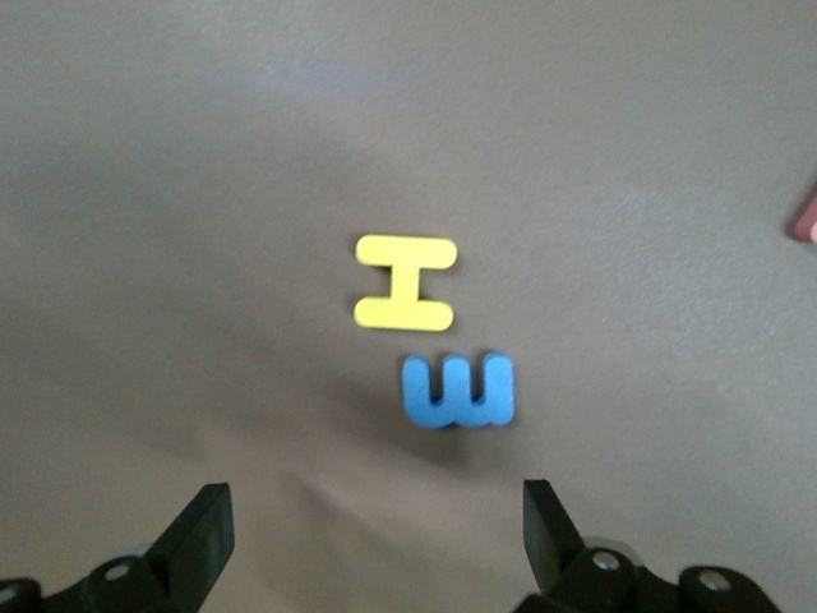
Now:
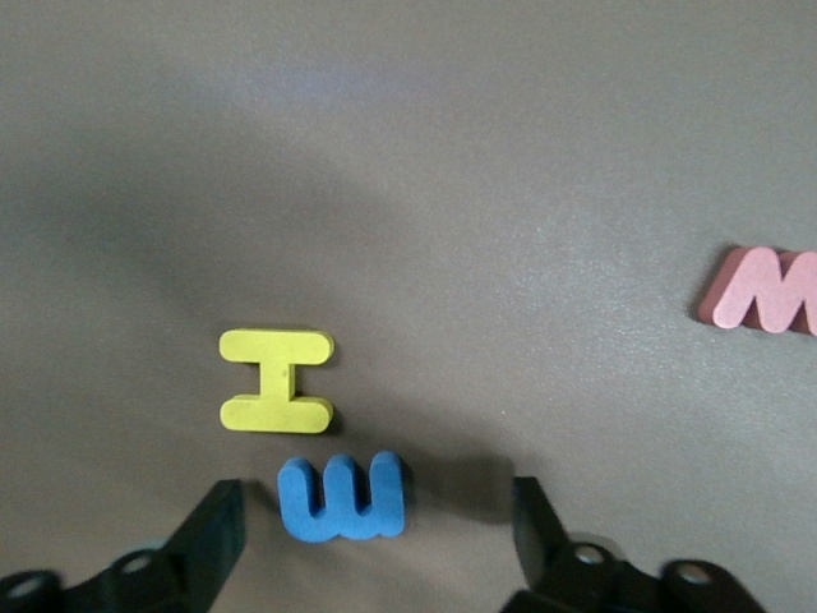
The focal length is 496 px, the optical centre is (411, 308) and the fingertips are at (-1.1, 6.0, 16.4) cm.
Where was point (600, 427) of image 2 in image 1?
[692, 334]
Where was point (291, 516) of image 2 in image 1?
[413, 405]
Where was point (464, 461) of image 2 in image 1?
[567, 361]
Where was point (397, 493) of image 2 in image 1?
[508, 388]
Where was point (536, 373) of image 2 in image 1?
[637, 283]
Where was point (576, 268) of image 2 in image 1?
[681, 187]
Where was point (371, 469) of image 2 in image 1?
[486, 366]
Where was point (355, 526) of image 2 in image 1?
[469, 415]
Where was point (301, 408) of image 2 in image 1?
[426, 308]
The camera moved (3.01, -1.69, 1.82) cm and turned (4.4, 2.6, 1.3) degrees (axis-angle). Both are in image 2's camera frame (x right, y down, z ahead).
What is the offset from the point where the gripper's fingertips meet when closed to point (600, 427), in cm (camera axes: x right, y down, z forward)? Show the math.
In image 1: (692, 334)
Lens distortion: small
With the camera's turn undone = (692, 334) rotated by (-4.4, -2.6, -1.3) degrees = (666, 365)
Parallax in x = 666 - 600 = 66 px
Pixels from centre = 666 - 411 = 255 px
Depth = (focal length * move right - pixels from centre * move ahead) / parallax = (496 * 3.01 - 255 * 1.82) / 66 = (1492.96 - 464.1) / 66 = 1028.86 / 66 = 15.6 cm
Right of the camera = (x - centre x) * depth / focal length = (600 - 411) * 15.6 / 496 = 5.9 cm
Down from the camera = (y - centre y) * depth / focal length = (427 - 308) * 15.6 / 496 = 3.7 cm
Offset = (right, down, depth) - fingertips = (5.9, 3.7, 15.6) - (-1.1, 6.0, 16.4) = (7.0, -2.3, -0.8) cm
Would the fingertips close on that exact spot? no
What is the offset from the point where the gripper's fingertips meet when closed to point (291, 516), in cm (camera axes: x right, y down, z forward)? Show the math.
In image 1: (413, 405)
Lens distortion: small
With the camera's turn undone = (413, 405) rotated by (-4.4, -2.6, -1.3) degrees = (393, 446)
Parallax in x = 393 - 291 = 102 px
Pixels from centre = 393 - 411 = -18 px
Depth = (focal length * move right - pixels from centre * move ahead) / parallax = (496 * 3.01 - (-18) * 1.82) / 102 = (1492.96 - (-32.76)) / 102 = 1525.72 / 102 = 15.0 cm
Right of the camera = (x - centre x) * depth / focal length = (291 - 411) * 15.0 / 496 = -3.6 cm
Down from the camera = (y - centre y) * depth / focal length = (516 - 308) * 15.0 / 496 = 6.3 cm
Offset = (right, down, depth) - fingertips = (-3.6, 6.3, 15.0) - (-1.1, 6.0, 16.4) = (-2.5, 0.3, -1.4) cm
Would the fingertips close on that exact spot? maybe
